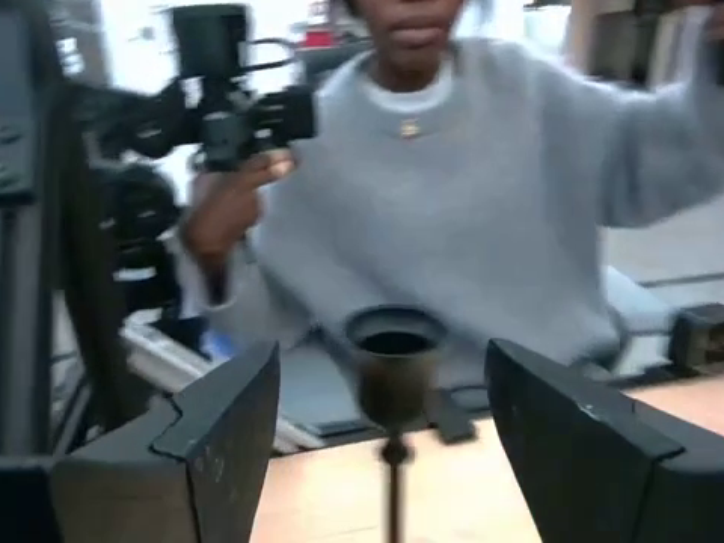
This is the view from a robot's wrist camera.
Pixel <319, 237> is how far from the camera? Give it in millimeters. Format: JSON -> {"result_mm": 492}
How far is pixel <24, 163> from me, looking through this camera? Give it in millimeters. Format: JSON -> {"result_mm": 195}
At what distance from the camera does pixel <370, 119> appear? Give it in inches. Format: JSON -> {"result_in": 18.3}
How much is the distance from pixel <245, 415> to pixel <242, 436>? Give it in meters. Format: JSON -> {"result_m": 0.003}
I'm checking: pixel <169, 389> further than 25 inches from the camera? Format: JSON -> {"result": false}
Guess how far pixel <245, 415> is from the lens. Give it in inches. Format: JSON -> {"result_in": 3.1}
